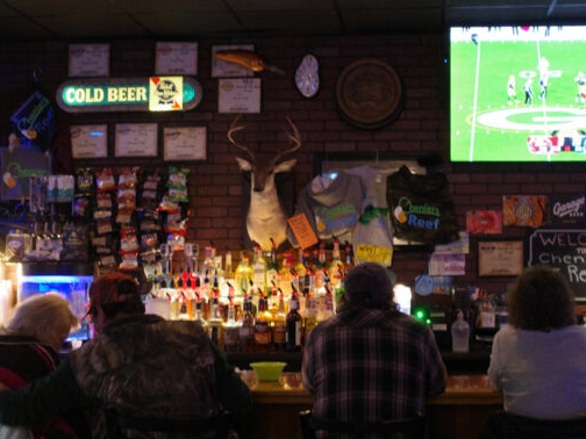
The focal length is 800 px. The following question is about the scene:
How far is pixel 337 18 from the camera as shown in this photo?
19.2 feet

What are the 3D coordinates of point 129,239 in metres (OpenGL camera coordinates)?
(-1.26, -0.15, -6.35)

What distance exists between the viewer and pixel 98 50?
21.4 feet

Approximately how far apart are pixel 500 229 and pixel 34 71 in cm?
394

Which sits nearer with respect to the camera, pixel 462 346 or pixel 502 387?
pixel 502 387

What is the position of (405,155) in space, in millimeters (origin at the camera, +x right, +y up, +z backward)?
(877, 503, -6135)

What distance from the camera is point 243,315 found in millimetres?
6049

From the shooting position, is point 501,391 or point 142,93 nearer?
point 501,391

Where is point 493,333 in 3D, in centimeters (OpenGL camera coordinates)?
(144, -82, -564)

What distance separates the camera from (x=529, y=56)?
570 centimetres

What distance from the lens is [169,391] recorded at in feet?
9.96

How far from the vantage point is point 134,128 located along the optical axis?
6467 mm

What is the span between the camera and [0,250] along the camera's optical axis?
6.60 meters

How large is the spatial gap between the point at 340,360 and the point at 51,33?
14.4 ft

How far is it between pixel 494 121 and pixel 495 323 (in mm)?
1494

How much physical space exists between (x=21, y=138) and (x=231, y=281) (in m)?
2.05

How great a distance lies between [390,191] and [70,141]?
2603 millimetres

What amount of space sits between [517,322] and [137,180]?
4.08m

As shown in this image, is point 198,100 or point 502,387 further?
point 198,100

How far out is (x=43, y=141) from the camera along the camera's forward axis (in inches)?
258

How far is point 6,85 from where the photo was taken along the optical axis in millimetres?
6664
